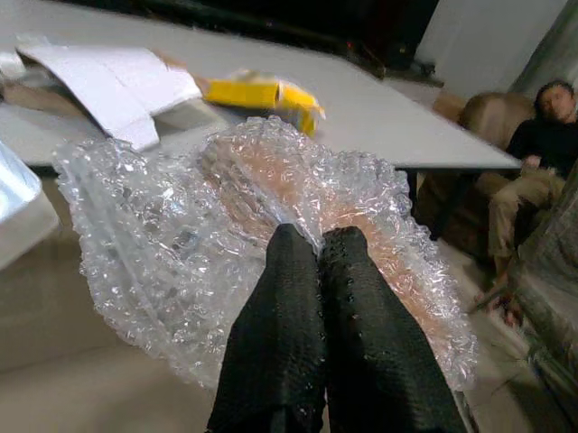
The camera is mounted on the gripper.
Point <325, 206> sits 0.117m from the camera.
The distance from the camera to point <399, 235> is 0.127m.
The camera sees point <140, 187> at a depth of 0.116m.
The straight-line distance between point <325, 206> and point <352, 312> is 0.056m.
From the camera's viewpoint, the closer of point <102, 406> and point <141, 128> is point <141, 128>.
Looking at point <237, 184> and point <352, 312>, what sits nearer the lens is point <352, 312>.
